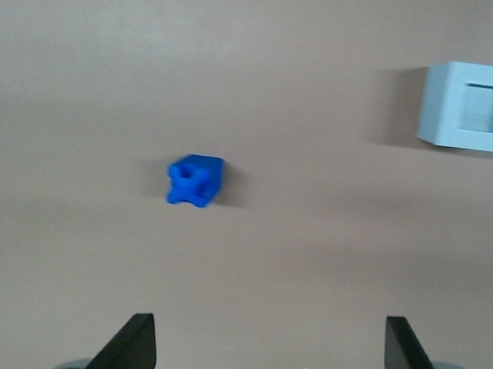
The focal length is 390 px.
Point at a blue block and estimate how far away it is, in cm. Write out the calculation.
Pixel: (476, 103)
Edge pixels: (471, 148), (481, 65)
Span in pixels = sqrt((481 - 471)**2 + (148 - 65)**2) = 84 px
Real span ~ 9.0 cm
Depth = focal length * real span / span in pixels = 390 * 9.0 / 84 = 41.8 cm
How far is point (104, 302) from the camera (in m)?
0.56
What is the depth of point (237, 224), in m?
0.54
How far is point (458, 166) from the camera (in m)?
0.52
